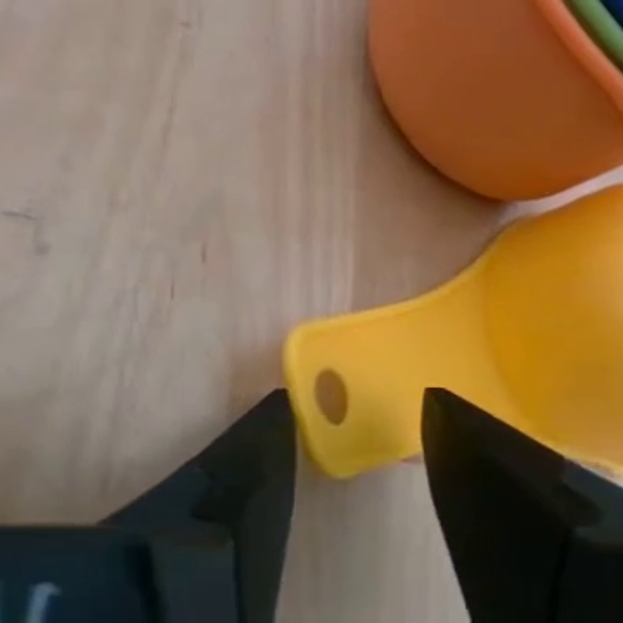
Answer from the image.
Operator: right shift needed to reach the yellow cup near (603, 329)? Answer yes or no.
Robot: Yes
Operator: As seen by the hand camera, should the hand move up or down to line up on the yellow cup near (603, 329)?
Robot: Up, in the image.
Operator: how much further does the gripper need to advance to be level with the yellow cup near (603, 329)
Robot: Around 0.011 m to go.
